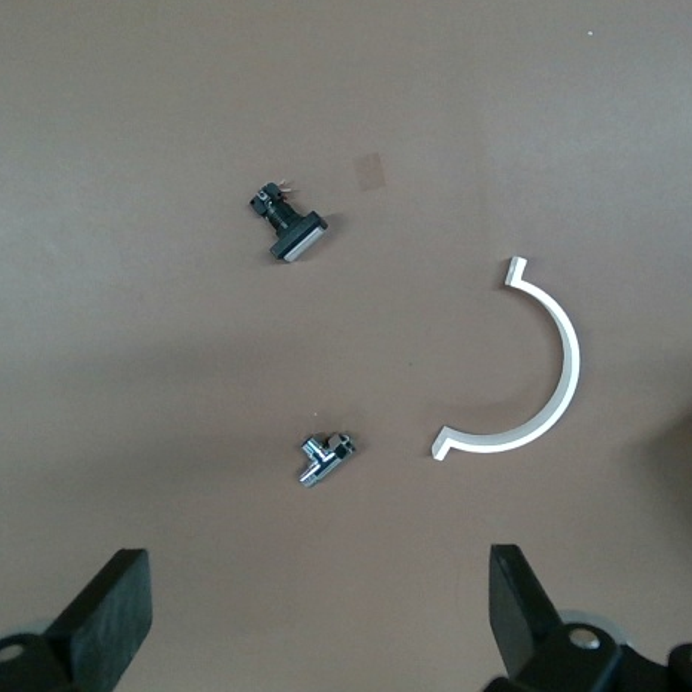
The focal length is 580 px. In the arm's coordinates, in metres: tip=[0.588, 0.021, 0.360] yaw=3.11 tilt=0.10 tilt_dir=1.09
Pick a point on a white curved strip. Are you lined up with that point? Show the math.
White curved strip: pixel (521, 435)
Spot straight below the gripper: (366, 338)
Error right in the image ≈ 0.141 m
Error up in the image ≈ -0.089 m
Image right, in the arm's axes = (cos(yaw), sin(yaw)) = (cos(3.11), sin(3.11)) = (-1.000, 0.032)
Image up, in the arm's axes = (-sin(yaw), cos(yaw)) = (-0.032, -1.000)
Move = error right · image right + error up · image up = 0.141 · (-1.000, 0.032) + (-0.089) · (-0.032, -1.000) = (-0.138, 0.094) m
Goal = tip + move = (0.588, 0.021) + (-0.138, 0.094) = (0.450, 0.115) m
Length of the move = √((-0.138)² + 0.094²) = 0.167 m
Lined up (within 0.02 m)? 0.167 ≥ 0.02, so no
